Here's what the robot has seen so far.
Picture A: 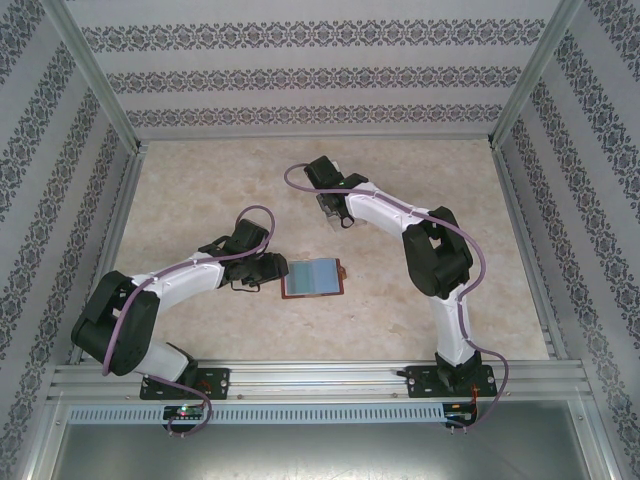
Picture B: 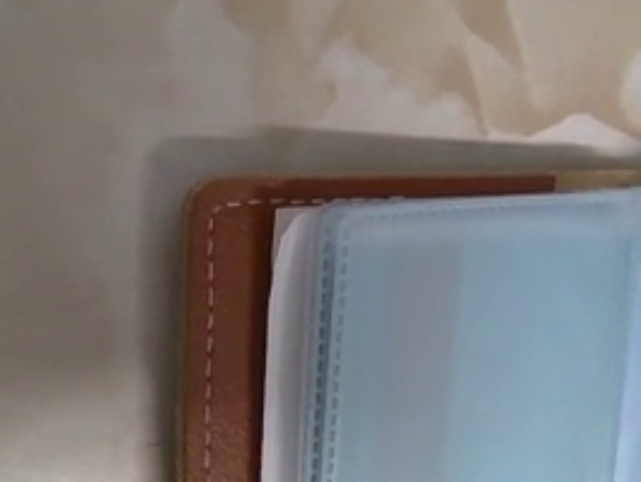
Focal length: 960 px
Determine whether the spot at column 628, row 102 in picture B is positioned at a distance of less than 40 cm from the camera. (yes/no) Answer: yes
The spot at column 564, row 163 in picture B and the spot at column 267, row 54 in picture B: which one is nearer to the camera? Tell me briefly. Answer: That would be the spot at column 267, row 54 in picture B.
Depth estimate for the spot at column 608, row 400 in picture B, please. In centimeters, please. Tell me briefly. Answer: Roughly 15.0 cm.
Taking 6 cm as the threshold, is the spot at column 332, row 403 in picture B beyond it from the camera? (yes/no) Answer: yes
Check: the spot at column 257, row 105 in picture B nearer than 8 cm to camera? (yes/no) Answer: no
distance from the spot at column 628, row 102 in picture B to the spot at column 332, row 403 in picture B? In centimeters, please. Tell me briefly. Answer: approx 7.2 cm
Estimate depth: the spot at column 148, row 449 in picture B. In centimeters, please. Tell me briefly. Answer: 12.0 cm, roughly.
